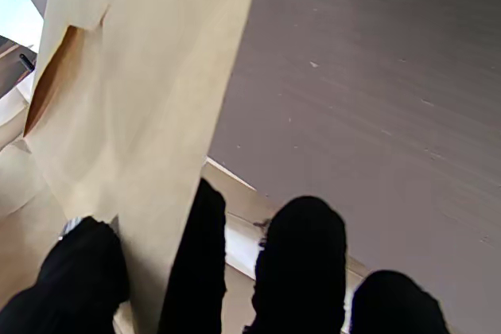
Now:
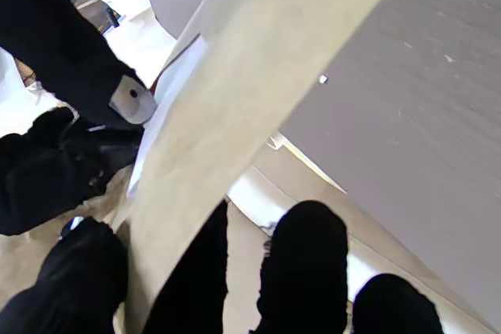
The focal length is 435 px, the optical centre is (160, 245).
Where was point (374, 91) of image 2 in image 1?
[265, 101]
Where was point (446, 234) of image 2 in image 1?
[359, 224]
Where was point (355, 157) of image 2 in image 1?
[267, 164]
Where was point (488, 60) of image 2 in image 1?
[346, 61]
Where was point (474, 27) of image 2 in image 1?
[326, 34]
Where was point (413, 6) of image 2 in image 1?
[273, 21]
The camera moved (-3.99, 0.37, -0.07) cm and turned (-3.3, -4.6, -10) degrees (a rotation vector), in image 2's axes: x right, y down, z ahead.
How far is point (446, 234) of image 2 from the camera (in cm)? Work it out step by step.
Match in image 1: (359, 224)
Lens distortion: small
Corrected for the turn = (359, 224) rotated by (3.3, 4.6, 10) degrees = (406, 237)
Shift in x = 406 − 446 = -40 px
Pixels from centre = 406 − 160 = 246 px
Depth = (focal length × move right − pixels from centre × move ahead) / shift = (435 × (-3.99) − 246 × (-0.07)) / (-40) = (-1735.65 − (-17.22)) / (-40) = -1718.43 / (-40) = 43.0 cm
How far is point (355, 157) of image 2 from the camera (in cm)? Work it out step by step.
Match in image 1: (267, 164)
Lens distortion: small
Corrected for the turn = (267, 164) rotated by (3.3, 4.6, 10) degrees = (321, 159)
Shift in x = 321 − 355 = -34 px
Pixels from centre = 321 − 160 = 161 px
Depth = (focal length × move right − pixels from centre × move ahead) / shift = (435 × (-3.99) − 161 × (-0.07)) / (-34) = (-1735.65 − (-11.27)) / (-34) = -1724.38 / (-34) = 50.7 cm
